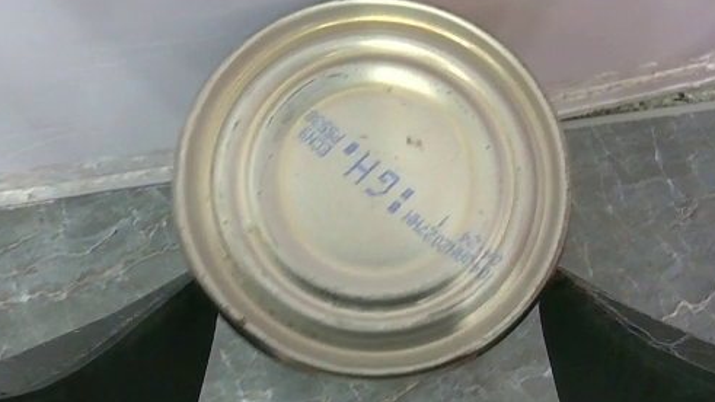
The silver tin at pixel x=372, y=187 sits 0.038 metres from the gripper's fingertips.
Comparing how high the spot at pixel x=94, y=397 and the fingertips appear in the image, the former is lower.
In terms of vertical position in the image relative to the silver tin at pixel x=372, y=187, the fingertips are further down.
